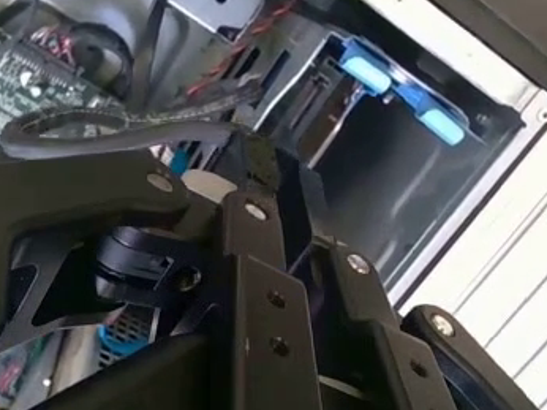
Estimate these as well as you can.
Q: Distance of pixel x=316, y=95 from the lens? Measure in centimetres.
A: about 20.4 cm
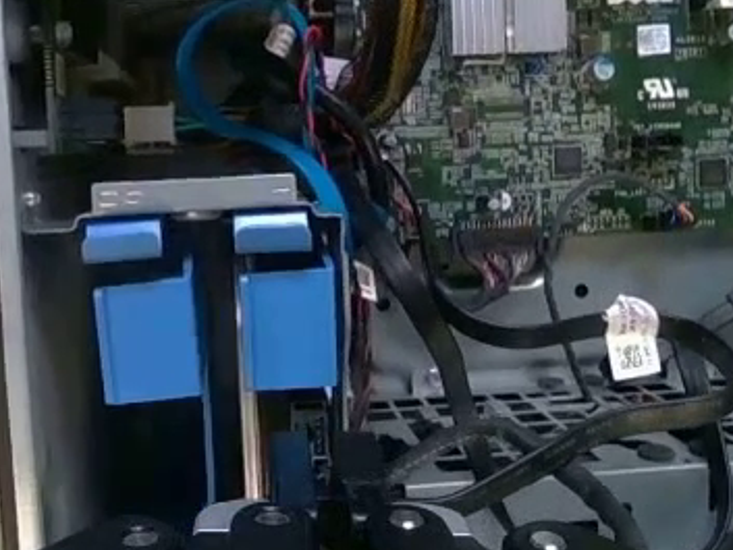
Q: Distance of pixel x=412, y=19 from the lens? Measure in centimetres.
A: about 23.2 cm
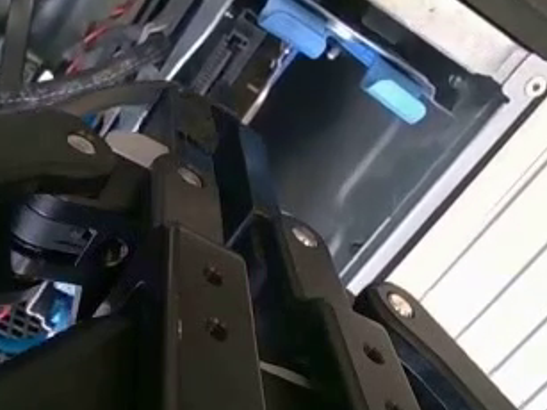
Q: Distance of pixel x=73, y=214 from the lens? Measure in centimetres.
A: about 10.3 cm
